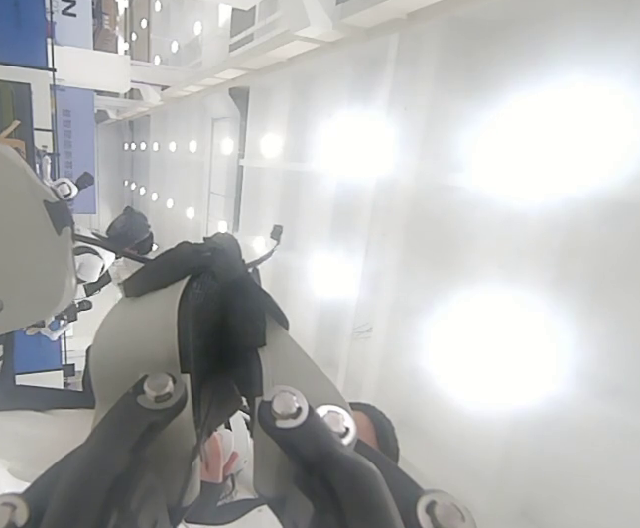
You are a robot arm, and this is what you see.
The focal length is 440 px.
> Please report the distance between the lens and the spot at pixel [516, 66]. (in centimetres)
317.0 cm
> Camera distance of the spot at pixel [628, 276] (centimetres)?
267.9 cm
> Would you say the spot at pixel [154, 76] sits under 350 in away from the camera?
Yes
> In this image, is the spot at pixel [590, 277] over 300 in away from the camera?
No
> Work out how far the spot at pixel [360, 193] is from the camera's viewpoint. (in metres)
4.315 m
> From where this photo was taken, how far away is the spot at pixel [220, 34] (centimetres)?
586.9 cm
